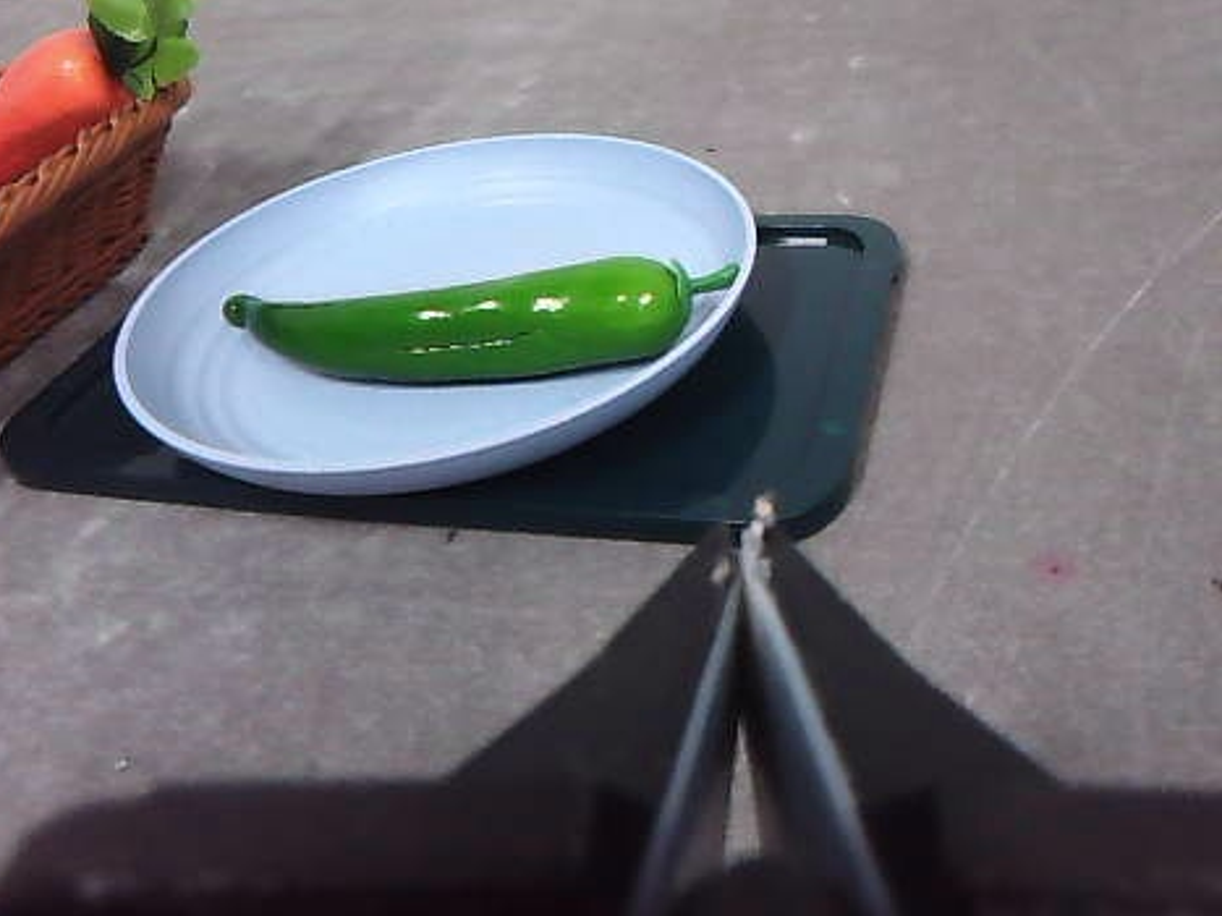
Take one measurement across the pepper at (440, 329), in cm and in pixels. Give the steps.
True size ≈ 13.4 cm
Edge pixels: (268, 347), (690, 305)
Size in the image = √((690 − 268)² + (347 − 305)²) = 424 px
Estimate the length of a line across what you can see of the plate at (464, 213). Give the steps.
True size ≈ 18.8 cm
Edge pixels: (121, 396), (753, 238)
Size in the image = √((753 − 121)² + (396 − 238)²) = 651 px
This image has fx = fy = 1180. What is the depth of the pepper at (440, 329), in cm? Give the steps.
Distance = focal length × true size / size in the image = 1180 × 13.4 / 424 = 37.3 cm
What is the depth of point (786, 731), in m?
0.098
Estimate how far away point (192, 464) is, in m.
0.353
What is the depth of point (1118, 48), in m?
0.540
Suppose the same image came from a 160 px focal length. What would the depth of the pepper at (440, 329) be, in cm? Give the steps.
Distance = focal length × true size / size in the image = 160 × 13.4 / 424 = 5.1 cm
